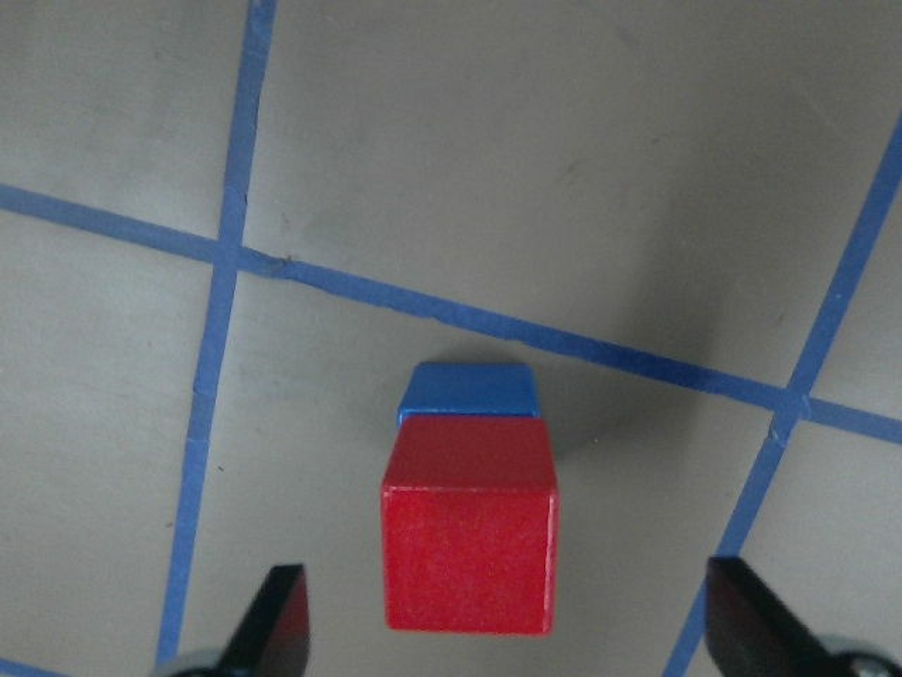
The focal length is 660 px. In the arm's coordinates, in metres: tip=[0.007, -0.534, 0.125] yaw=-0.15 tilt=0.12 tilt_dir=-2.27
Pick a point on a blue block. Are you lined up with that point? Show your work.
Blue block: pixel (443, 388)
Going straight down, the gripper lands at: (501, 527)
Error right in the picture ≈ -0.021 m
Error up in the picture ≈ 0.021 m
Picture right, in the arm's axes = (cos(yaw), sin(yaw)) = (cos(-0.15), sin(-0.15)) = (0.989, -0.149)
Picture up, in the arm's axes = (-sin(yaw), cos(yaw)) = (0.149, 0.989)
Move = error right * picture right + error up * picture up = -0.021 * (0.989, -0.149) + 0.021 * (0.149, 0.989) = (-0.018, 0.024) m
Target = tip + move = (0.007, -0.534) + (-0.018, 0.024) = (-0.011, -0.510) m
Distance to move = sqrt((-0.018)^2 + 0.024^2) = 0.030 m
Lined up (within 0.02 m)? 0.030 >= 0.02, so no
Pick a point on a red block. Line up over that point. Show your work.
Red block: pixel (468, 485)
Going straight down, the gripper lands at: (501, 527)
Error right in the picture ≈ -0.009 m
Error up in the picture ≈ 0.012 m
Picture right, in the arm's axes = (cos(yaw), sin(yaw)) = (cos(-0.15), sin(-0.15)) = (0.989, -0.149)
Picture up, in the arm's axes = (-sin(yaw), cos(yaw)) = (0.149, 0.989)
Move = error right * picture right + error up * picture up = -0.009 * (0.989, -0.149) + 0.012 * (0.149, 0.989) = (-0.007, 0.013) m
Target = tip + move = (0.007, -0.534) + (-0.007, 0.013) = (0.000, -0.521) m
Distance to move = sqrt((-0.007)^2 + 0.013^2) = 0.015 m
Already lined up (within 0.02 m)? 0.015 < 0.02, so yes
